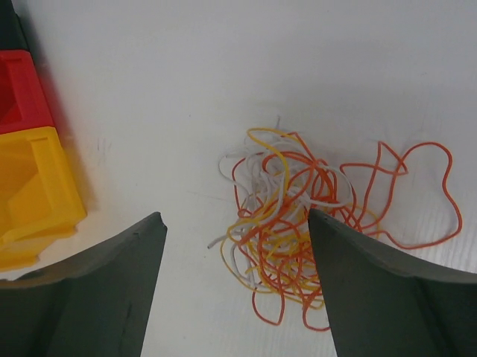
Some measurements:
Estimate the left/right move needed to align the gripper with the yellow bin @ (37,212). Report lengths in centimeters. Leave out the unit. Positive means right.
-26.7
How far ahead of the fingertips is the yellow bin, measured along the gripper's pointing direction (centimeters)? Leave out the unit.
13.2
